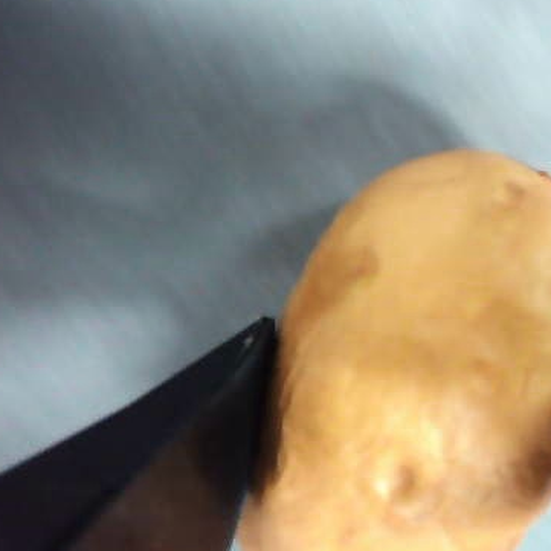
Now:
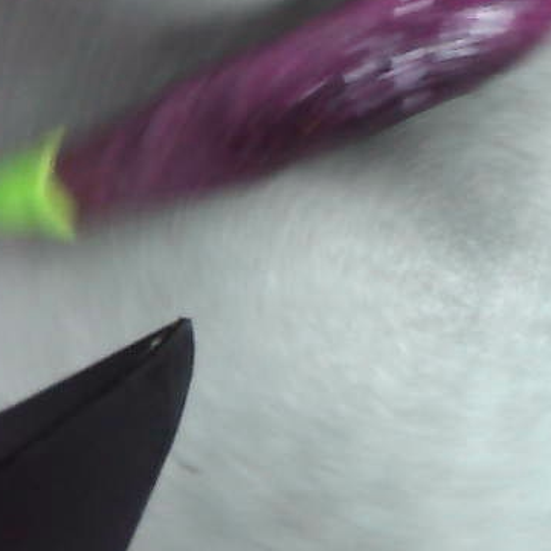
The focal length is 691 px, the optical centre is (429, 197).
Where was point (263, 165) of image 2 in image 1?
out of view
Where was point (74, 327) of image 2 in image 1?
out of view
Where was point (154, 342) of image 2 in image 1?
on the gripper
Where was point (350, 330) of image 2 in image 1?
out of view
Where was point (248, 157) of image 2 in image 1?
out of view
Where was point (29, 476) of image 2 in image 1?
on the gripper
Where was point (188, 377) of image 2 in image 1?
on the gripper
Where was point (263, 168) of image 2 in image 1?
out of view
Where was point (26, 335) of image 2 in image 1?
out of view
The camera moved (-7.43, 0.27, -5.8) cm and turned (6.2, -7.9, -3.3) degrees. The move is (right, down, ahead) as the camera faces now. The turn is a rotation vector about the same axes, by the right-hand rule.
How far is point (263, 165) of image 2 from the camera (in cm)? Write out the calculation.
Match in image 1: out of view, so can't triangulate
Estimated depth ≈ 18.0 cm
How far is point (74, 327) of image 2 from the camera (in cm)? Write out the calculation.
Match in image 1: out of view, so can't triangulate
Estimated depth ≈ 21.7 cm
